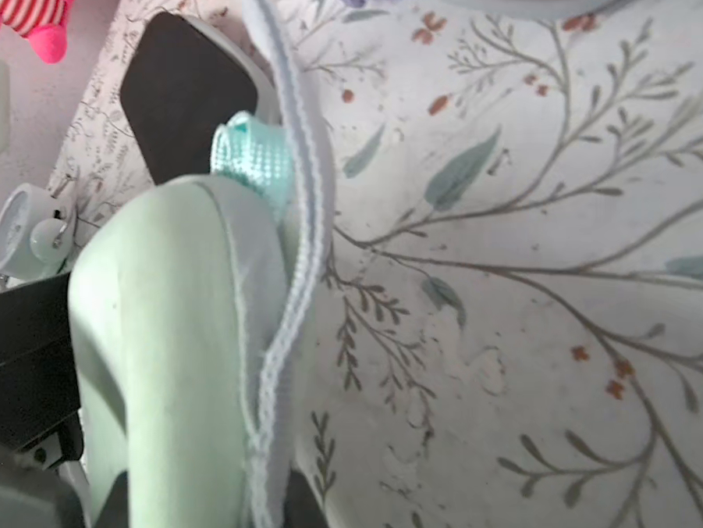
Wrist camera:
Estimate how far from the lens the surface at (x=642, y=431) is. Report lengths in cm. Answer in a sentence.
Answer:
The estimated depth of the surface at (x=642, y=431) from the camera is 14.8cm.
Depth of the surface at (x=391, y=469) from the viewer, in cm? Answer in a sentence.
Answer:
The estimated depth of the surface at (x=391, y=469) from the camera is 18.3cm.
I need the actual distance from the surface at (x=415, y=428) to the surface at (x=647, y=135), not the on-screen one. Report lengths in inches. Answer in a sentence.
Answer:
The segment joining the surface at (x=415, y=428) and the surface at (x=647, y=135) has a length of 4.0in.
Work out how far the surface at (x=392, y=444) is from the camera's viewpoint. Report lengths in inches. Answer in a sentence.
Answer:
In this image, the depth of the surface at (x=392, y=444) is roughly 7.3in.
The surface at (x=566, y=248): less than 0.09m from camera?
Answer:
no
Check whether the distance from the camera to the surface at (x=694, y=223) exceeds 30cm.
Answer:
no
